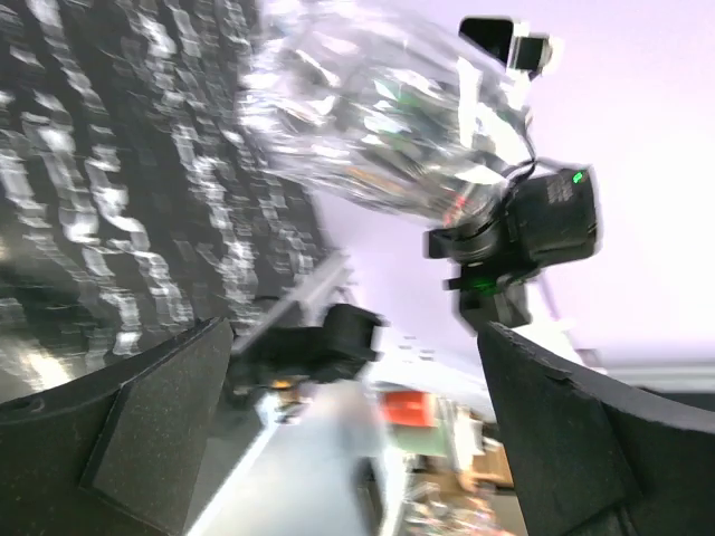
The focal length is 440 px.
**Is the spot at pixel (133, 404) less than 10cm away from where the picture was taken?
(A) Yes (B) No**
A

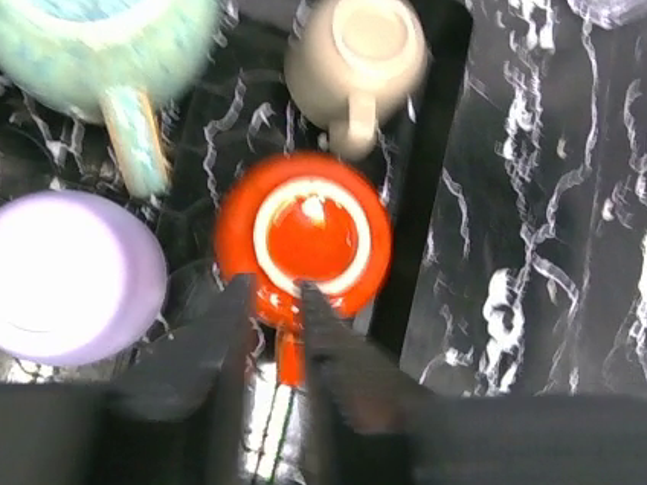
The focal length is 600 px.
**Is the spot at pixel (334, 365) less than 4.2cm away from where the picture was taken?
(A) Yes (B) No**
B

